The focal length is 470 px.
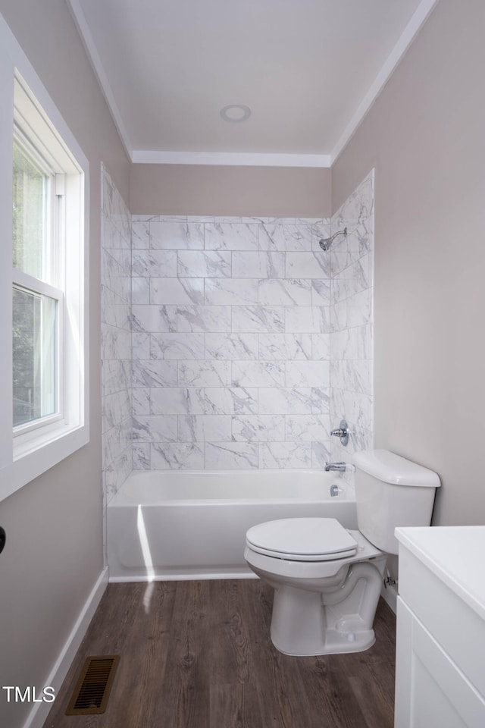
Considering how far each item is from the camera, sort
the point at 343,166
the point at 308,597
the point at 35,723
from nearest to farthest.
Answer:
the point at 35,723 < the point at 308,597 < the point at 343,166

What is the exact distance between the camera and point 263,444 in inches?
133

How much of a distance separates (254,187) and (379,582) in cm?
260

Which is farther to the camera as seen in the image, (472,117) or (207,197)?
(207,197)

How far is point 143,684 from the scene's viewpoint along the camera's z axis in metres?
1.73

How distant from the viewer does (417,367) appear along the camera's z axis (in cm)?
199

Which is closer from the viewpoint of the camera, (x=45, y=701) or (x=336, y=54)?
(x=45, y=701)

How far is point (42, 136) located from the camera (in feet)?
5.58

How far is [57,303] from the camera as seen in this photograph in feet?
6.44

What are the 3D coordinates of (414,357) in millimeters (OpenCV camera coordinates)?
(731, -27, 2018)

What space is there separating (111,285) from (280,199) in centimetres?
144

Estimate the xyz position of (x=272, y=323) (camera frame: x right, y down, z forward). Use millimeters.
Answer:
(213, -289, 3379)

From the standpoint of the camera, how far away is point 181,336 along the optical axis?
3338 millimetres

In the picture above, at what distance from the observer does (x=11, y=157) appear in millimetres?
1283

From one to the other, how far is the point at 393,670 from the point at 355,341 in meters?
1.64

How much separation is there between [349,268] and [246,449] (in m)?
1.42

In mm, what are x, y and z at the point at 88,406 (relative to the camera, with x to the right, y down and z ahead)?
(-696, 193, 2139)

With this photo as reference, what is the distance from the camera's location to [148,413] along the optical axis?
3.32 meters

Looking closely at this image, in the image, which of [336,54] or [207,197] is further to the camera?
[207,197]

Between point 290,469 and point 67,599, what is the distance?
1.81 m

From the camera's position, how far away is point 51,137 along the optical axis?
67.4 inches

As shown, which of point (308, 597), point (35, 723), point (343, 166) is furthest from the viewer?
point (343, 166)

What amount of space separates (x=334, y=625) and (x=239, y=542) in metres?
0.69
